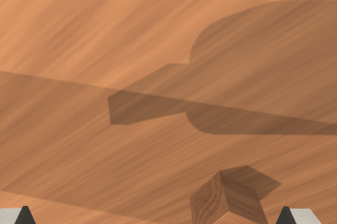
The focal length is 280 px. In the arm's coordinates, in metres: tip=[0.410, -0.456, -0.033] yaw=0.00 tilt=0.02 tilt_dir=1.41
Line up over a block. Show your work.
Block: at (227, 213)
Where the gripper would land: (156, 127)
Error right in the picture ≈ 0.039 m
Error up in the picture ≈ -0.035 m
Picture right, in the arm's axes = (cos(yaw), sin(yaw)) = (cos(0.00), sin(0.00)) = (1.000, 0.000)
Picture up, in the arm's axes = (-sin(yaw), cos(yaw)) = (0.000, 1.000)
Move = error right × picture right + error up × picture up = 0.039 × (1.000, 0.000) + (-0.035) × (0.000, 1.000) = (0.039, -0.035) m
New position = tip + move = (0.410, -0.456) + (0.039, -0.035) = (0.449, -0.491) m
Length of the move = √(0.039² + (-0.035)²) = 0.052 m
Lined up already (within 0.02 m)? 0.052 ≥ 0.02, so no
